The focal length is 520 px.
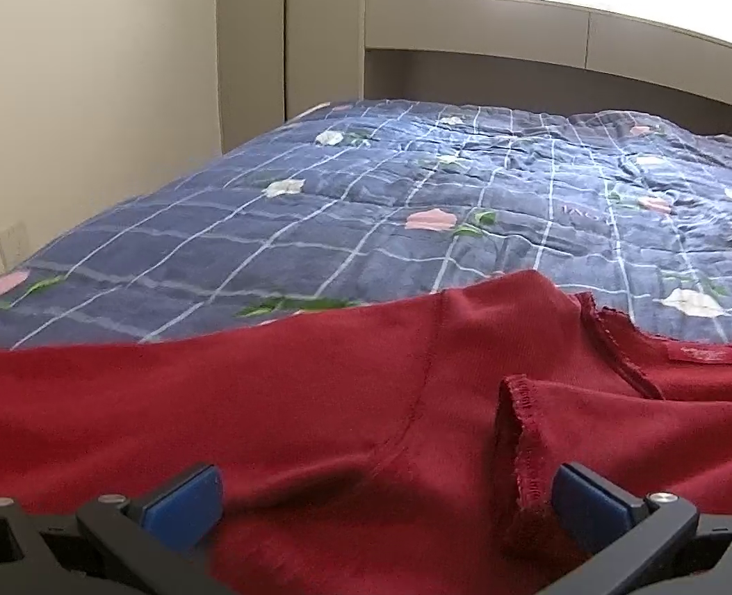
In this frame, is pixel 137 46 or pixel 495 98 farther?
pixel 495 98

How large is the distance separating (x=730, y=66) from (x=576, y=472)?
171.5cm

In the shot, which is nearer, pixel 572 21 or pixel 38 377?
pixel 38 377

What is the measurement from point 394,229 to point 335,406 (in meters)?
0.23

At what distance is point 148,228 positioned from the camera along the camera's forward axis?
417 mm

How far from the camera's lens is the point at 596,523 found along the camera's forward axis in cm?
10.3

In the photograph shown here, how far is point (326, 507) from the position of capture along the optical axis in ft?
0.53

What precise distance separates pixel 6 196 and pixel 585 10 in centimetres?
165.7

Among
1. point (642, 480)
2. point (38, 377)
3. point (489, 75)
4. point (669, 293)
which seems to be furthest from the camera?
point (489, 75)

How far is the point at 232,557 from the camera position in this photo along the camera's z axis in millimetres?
142

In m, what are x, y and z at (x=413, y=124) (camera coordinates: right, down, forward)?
(0.078, -0.292, 0.837)

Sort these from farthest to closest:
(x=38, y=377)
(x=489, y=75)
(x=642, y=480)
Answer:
(x=489, y=75) → (x=38, y=377) → (x=642, y=480)

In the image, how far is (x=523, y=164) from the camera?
2.108 ft

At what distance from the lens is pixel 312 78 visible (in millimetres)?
1641

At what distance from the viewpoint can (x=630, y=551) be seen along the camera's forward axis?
2.74 inches

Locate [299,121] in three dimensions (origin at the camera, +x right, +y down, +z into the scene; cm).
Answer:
(-12.8, -33.9, 95.0)

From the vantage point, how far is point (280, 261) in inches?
14.13

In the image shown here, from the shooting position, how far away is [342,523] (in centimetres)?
15.6

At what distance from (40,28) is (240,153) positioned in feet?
2.75

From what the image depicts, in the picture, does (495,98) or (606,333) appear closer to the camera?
(606,333)

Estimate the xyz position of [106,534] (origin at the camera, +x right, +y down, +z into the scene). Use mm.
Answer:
(-47, 41, 77)

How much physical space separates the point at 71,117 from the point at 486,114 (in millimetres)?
1031

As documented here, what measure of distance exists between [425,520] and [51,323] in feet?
0.84
